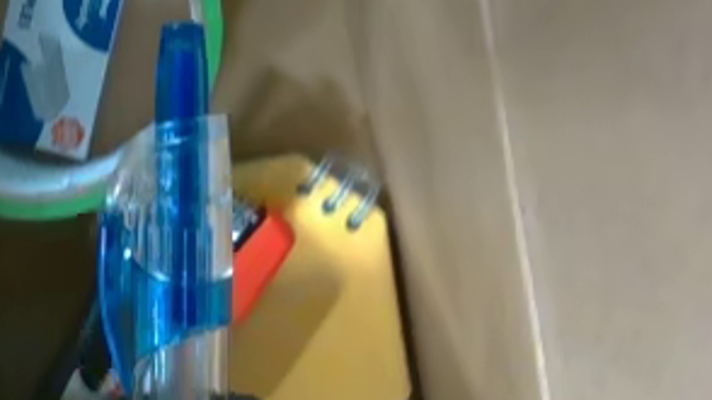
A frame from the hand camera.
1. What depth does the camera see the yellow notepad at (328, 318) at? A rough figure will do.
Roughly 23 cm.
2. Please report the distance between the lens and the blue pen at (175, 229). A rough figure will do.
Roughly 8 cm.
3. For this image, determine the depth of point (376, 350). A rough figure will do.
Roughly 24 cm.
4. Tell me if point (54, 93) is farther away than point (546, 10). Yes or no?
Yes.
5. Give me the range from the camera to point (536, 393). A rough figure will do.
Roughly 16 cm.
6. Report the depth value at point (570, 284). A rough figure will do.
Roughly 15 cm.
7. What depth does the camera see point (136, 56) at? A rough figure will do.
Roughly 21 cm.
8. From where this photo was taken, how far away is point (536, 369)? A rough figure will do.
Roughly 16 cm.
